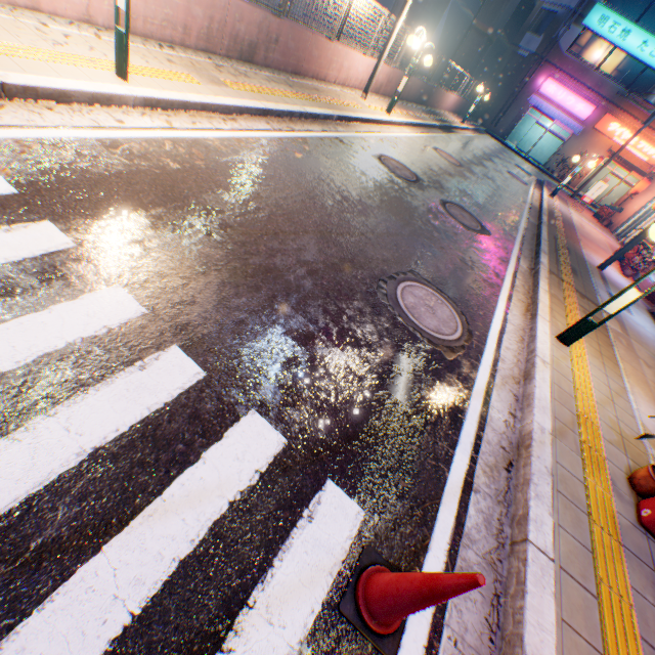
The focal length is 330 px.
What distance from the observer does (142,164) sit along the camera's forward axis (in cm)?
373

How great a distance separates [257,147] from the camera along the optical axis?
17.8ft

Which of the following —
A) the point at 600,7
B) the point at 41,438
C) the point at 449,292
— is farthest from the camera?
the point at 600,7

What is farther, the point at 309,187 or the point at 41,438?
the point at 309,187

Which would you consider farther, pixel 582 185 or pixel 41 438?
pixel 582 185

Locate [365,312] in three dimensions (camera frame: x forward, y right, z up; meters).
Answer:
(3.77, 0.44, 0.17)

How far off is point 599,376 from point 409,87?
1616 cm

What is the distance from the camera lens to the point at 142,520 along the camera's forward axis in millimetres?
1711

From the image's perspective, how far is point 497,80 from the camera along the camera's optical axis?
29.7 meters

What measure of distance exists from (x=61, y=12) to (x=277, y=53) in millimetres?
4899

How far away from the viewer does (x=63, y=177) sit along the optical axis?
3057 mm

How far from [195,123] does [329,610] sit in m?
5.99

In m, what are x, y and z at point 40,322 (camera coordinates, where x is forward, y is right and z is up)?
(2.12, -1.86, 0.03)

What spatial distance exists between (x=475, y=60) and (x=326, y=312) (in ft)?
108

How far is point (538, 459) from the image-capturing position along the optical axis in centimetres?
310

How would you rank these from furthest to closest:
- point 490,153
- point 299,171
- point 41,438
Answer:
point 490,153 → point 299,171 → point 41,438

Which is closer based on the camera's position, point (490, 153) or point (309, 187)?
point (309, 187)

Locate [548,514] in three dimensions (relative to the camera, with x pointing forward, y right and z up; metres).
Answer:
(2.69, 1.81, -1.54)

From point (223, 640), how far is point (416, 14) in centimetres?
2179

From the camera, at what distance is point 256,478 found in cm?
209

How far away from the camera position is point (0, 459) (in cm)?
162

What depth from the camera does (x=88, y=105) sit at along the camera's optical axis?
393 centimetres

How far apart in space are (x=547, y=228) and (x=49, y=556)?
1366 cm
